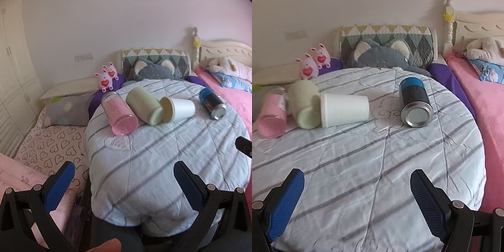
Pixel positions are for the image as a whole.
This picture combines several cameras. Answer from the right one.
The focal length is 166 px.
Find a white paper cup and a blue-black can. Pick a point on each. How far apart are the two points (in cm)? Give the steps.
White paper cup: pixel (345, 110), depth ≈ 31.7 cm
Blue-black can: pixel (415, 102), depth ≈ 29.2 cm
Difference across the image ≈ 13.1 cm
Depth difference = 31.7 - 29.2 = 2.5 cm
Distance = √(difference across the image² + depth difference²) = √(13.1² + 2.5²) = 13.3 cm
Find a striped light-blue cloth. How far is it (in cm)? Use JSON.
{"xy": [360, 159], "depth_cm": 27.7}
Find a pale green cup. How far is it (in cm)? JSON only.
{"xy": [303, 103], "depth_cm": 32.2}
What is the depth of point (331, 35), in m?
1.268
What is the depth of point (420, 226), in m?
0.180
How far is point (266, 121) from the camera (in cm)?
31.2
